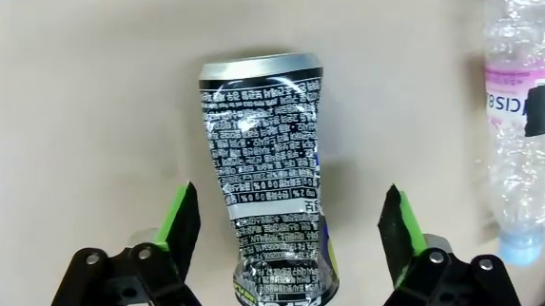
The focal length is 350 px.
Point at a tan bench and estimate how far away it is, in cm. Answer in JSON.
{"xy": [74, 120], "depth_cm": 15.7}
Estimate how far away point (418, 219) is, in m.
0.184
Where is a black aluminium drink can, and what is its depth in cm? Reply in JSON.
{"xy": [263, 157], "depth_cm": 12.3}
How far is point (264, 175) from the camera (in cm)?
12.4
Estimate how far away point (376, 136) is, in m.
0.173
